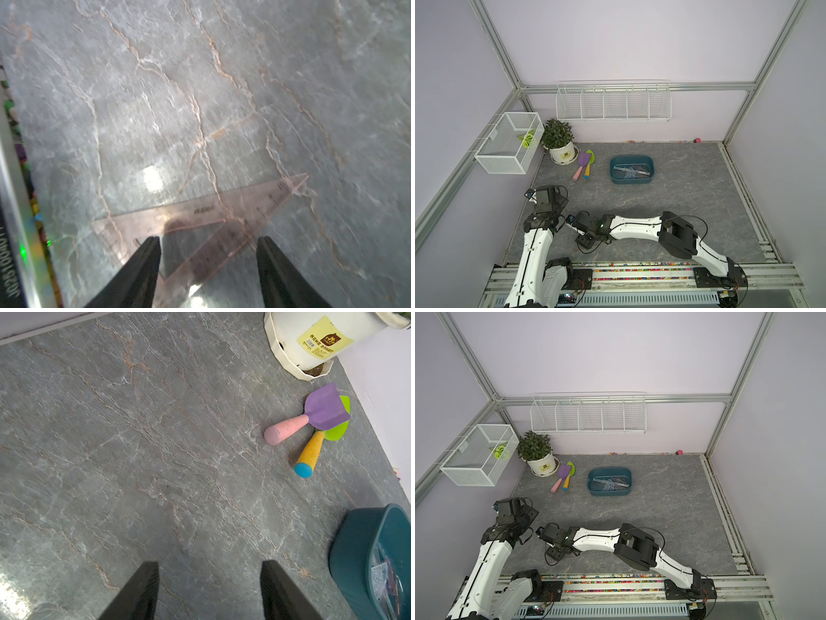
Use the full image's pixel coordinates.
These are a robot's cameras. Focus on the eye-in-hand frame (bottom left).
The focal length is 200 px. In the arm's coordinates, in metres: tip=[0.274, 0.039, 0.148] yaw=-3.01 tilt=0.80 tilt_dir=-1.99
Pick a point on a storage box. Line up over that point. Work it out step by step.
Storage box: pixel (351, 560)
Spot straight below the gripper: (144, 531)
Offset right in the picture ≈ 0.291 m
Offset up in the picture ≈ -0.053 m
Picture right, in the arm's axes = (cos(yaw), sin(yaw)) = (cos(-3.01), sin(-3.01)) = (-0.991, -0.131)
Picture up, in the arm's axes = (-sin(yaw), cos(yaw)) = (0.131, -0.991)
Move = offset right × picture right + offset up × picture up = 0.291 × (-0.991, -0.131) + (-0.053) × (0.131, -0.991) = (-0.295, 0.014) m
New position = tip + move = (0.274, 0.039) + (-0.295, 0.014) = (-0.021, 0.053) m
Distance to move = √((-0.295)² + 0.014²) = 0.295 m
Lined up before moving (within 0.02 m)? 0.295 ≥ 0.02, so no
